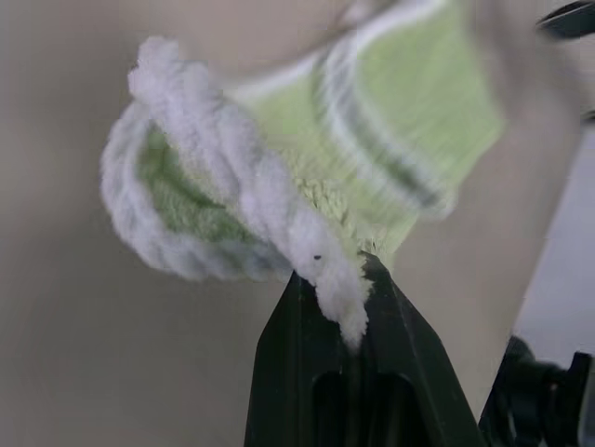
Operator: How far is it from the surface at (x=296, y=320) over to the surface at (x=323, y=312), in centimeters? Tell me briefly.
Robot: Straight line: 0.5 centimeters.
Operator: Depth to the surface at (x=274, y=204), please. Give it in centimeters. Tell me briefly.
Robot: That's 6.6 centimeters.
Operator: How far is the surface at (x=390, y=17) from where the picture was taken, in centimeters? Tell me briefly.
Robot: Looks like 21.3 centimeters.
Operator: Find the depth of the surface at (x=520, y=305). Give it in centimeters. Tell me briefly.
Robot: Roughly 27.0 centimeters.
